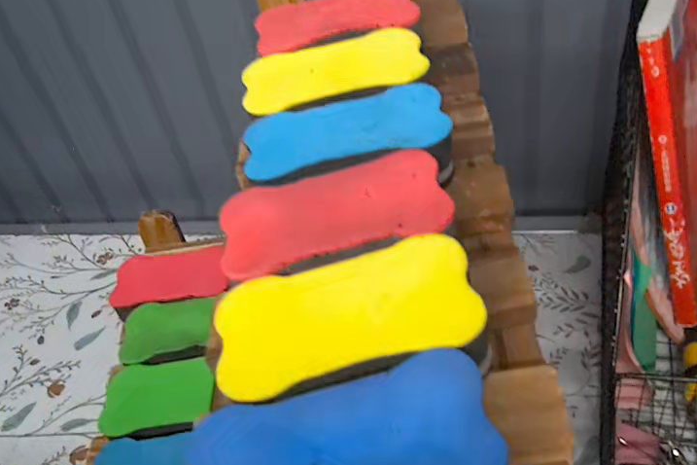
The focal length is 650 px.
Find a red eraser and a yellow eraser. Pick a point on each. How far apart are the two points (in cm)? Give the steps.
Red eraser: pixel (382, 6), depth ≈ 27.9 cm
Yellow eraser: pixel (297, 79), depth ≈ 25.5 cm
Gap in the image plane ≈ 4.9 cm
Depth gap = 27.9 - 25.5 = 2.4 cm
Straight-line distance = √(gap in the image plane² + depth gap²) = √(4.9² + 2.4²) = 5.5 cm
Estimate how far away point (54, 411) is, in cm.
55.0
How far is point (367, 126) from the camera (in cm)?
23.0
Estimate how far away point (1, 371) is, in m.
0.587
